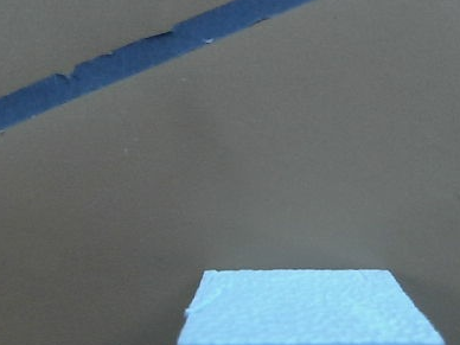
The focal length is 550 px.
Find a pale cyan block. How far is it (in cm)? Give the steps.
Location: (266, 333)
Edge pixels: (180, 334), (438, 334)
Apparent size = 438 − 180 = 258 px
True size ≈ 5.8 cm
Depth = focal length × true size ÷ apparent size = 550 × 5.8 ÷ 258 = 12.4 cm
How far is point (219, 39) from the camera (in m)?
0.177
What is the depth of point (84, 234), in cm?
17.5
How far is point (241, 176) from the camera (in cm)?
17.8
